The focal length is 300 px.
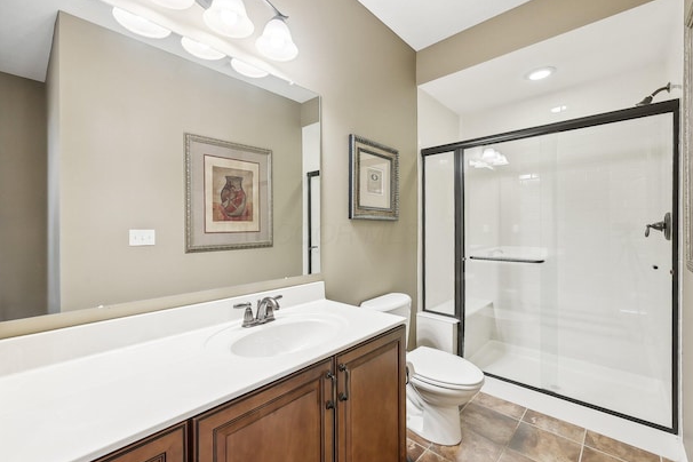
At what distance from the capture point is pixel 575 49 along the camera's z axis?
1.96 m

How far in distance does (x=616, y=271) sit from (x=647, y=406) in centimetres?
82

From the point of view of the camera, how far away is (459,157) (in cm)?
234

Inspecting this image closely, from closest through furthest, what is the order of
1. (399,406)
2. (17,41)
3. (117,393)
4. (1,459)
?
(1,459), (117,393), (17,41), (399,406)

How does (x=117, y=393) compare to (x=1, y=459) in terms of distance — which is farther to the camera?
(x=117, y=393)

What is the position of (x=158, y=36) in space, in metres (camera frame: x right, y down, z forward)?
(-0.69, -0.72, 1.12)

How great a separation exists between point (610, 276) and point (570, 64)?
151 centimetres

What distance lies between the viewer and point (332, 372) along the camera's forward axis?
39.5 inches

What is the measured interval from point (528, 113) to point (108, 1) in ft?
9.43

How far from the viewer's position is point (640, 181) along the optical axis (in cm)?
193

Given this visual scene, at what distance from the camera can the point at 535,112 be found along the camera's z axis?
2583mm

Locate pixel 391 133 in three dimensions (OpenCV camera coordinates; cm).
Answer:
(33, -71, 219)

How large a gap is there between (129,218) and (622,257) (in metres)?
2.82

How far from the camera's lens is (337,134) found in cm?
180

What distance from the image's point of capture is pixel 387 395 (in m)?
1.24

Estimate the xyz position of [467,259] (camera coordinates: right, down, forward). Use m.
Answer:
(0.94, 0.22, 2.36)

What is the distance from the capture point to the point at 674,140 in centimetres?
159

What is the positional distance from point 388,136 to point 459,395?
166cm

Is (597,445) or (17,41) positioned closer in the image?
(17,41)

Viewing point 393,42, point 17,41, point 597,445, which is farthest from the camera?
point 393,42

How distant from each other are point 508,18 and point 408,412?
8.72ft

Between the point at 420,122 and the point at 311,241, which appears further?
the point at 420,122

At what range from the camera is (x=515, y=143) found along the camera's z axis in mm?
2301
